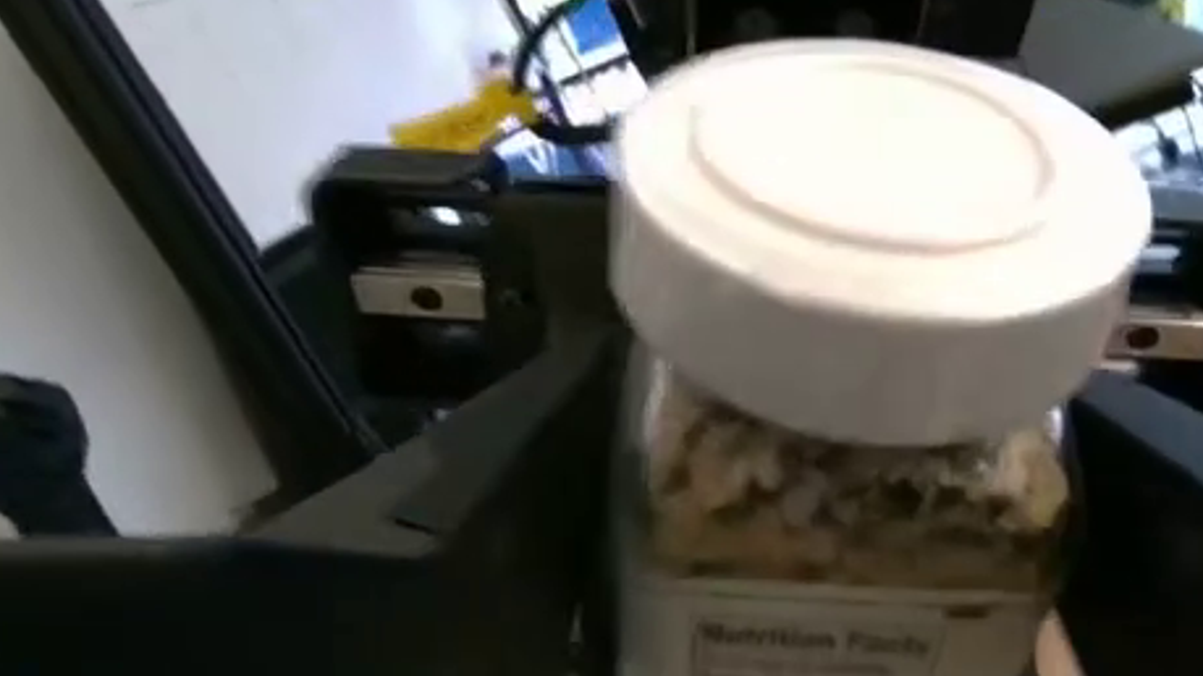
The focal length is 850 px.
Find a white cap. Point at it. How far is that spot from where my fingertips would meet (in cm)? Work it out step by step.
Where the fingertips would meet: at (807, 361), depth ≈ 10.9 cm
White cap: at (887, 213), depth ≈ 6.5 cm
Forward = object depth − fingertip depth = 6.5 − 10.9 = -4.4 cm
Right of the fingertips ≈ 0.2 cm
Down from the fingertips ≈ -1.9 cm
Total distance = √(forward² + right² + down²) = √((-4.4)² + 0.2² + (-1.9)²) = 4.8 cm
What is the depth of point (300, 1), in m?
2.644
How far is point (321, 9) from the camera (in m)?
2.696
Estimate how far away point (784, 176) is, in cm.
6.8
